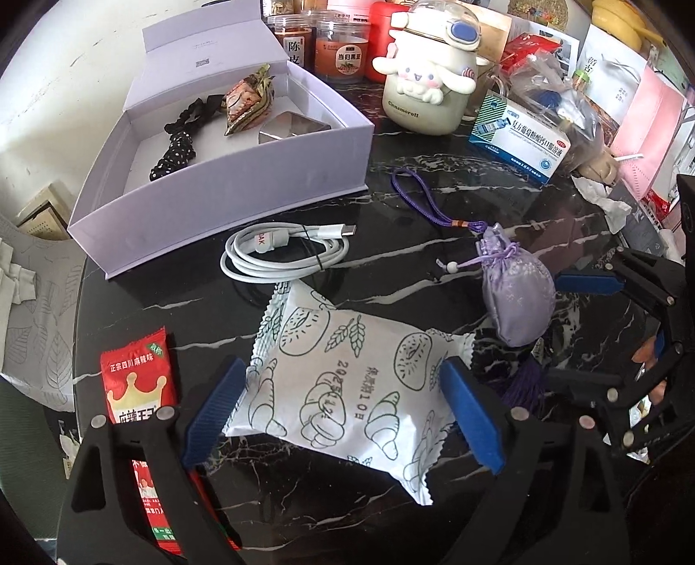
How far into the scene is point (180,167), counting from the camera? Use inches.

7.4in

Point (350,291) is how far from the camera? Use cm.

16.2cm

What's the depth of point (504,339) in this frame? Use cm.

14.0cm

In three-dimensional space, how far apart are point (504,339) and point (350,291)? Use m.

0.102m

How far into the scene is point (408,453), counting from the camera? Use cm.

8.4cm

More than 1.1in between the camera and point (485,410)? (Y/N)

Y

